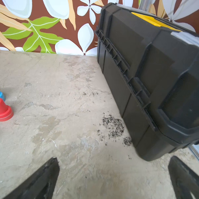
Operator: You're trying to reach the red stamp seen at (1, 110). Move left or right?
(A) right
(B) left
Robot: B
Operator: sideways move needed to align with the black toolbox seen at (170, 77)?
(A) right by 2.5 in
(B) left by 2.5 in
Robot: A
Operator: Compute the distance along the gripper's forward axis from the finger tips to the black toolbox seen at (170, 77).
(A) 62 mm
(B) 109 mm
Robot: A
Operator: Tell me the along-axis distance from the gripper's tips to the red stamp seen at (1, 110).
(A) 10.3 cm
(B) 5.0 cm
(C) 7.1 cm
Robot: A
